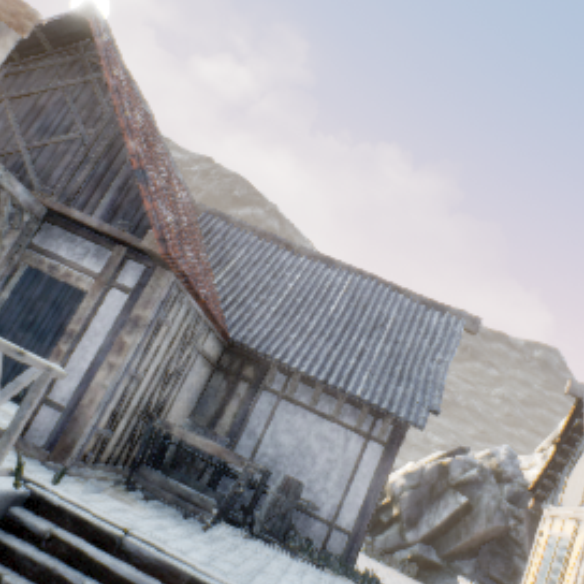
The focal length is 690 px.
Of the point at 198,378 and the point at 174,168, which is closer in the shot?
the point at 198,378

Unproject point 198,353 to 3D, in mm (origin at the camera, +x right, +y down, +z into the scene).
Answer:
(-1701, 1068, 13125)

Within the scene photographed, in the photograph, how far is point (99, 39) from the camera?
10060mm

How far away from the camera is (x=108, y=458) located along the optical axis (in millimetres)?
10968

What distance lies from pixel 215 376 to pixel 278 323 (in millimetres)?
1719

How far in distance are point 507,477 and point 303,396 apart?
40.1 ft

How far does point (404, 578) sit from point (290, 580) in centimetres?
1141

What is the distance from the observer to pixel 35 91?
34.8 feet

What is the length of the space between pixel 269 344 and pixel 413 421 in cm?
323

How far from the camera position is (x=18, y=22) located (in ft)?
13.5

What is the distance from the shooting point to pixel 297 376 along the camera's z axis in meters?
14.4

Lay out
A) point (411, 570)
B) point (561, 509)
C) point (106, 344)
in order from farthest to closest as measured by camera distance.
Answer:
point (411, 570), point (561, 509), point (106, 344)

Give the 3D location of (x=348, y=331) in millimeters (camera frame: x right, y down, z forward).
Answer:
(1279, 801, 15208)

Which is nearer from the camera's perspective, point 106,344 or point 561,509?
point 106,344

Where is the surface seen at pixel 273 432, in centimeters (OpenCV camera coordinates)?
(-33, 279, 1459)

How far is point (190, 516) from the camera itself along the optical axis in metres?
10.3

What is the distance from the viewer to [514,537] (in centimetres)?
2208

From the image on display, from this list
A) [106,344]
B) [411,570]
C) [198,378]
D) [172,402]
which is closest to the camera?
[106,344]

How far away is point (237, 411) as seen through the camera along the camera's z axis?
14753 mm

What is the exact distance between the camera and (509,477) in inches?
939

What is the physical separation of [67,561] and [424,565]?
17.4 meters

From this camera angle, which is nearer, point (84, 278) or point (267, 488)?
point (84, 278)

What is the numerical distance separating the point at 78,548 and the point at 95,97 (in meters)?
6.62
